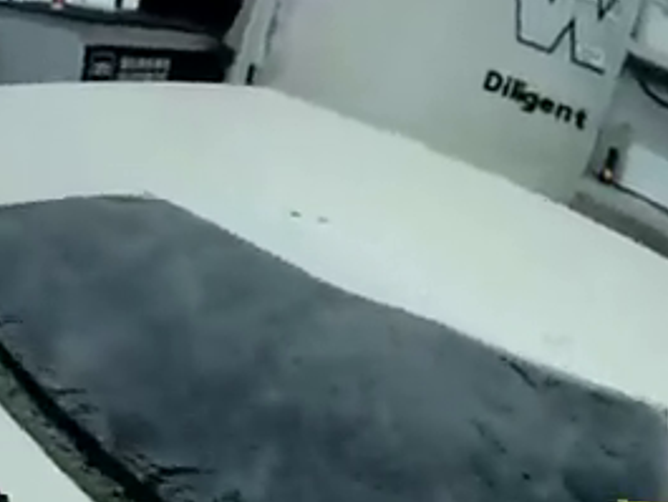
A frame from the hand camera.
<question>How far does the camera sit from point 535,21? Report lengths in cm. Answer in JSON.</question>
<answer>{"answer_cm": 226.0}</answer>
<question>What's the depth to point 180,465? Report lengths in cm. Answer in JSON.</question>
<answer>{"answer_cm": 15.9}</answer>
<question>Depth estimate for point 399,493, please. Report lengths in cm. Answer in JSON.</question>
<answer>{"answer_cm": 17.2}</answer>
<question>i need the depth for point 195,122
Report lengths in cm. Answer in JSON.</question>
<answer>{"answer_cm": 64.6}</answer>
